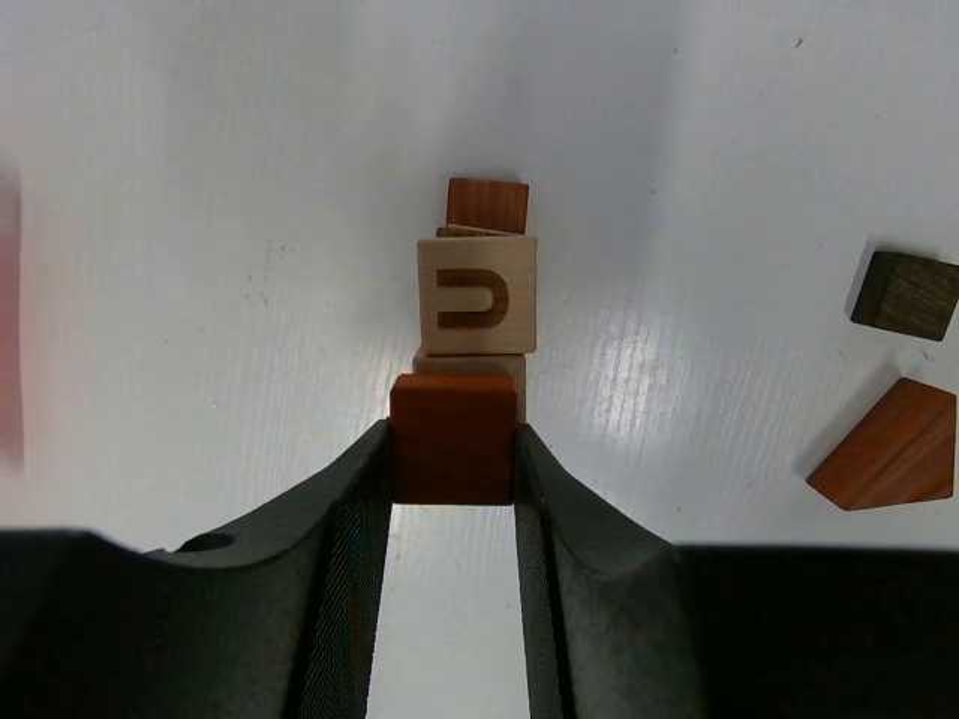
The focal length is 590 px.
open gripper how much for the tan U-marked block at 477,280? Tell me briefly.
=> Looks like 29 mm.
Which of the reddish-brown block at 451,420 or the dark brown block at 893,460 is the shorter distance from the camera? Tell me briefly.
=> The reddish-brown block is nearer the lens.
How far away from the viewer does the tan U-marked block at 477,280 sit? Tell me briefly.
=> The depth is 147 mm.
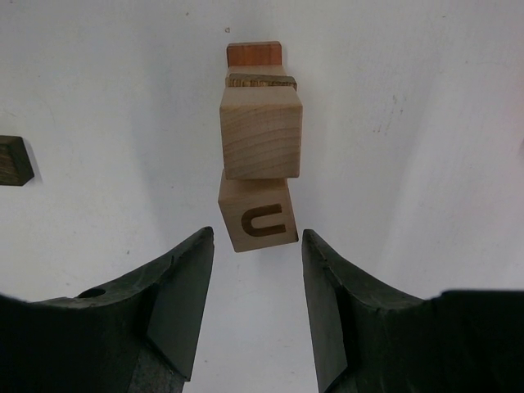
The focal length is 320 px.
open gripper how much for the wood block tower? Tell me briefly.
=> Looks like 29 mm.
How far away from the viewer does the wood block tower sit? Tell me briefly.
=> The depth is 113 mm.
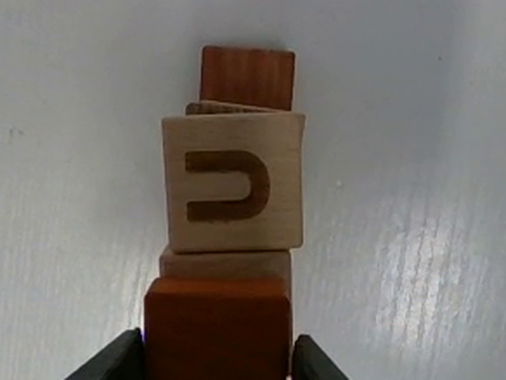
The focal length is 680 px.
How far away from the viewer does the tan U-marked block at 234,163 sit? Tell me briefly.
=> The depth is 146 mm.
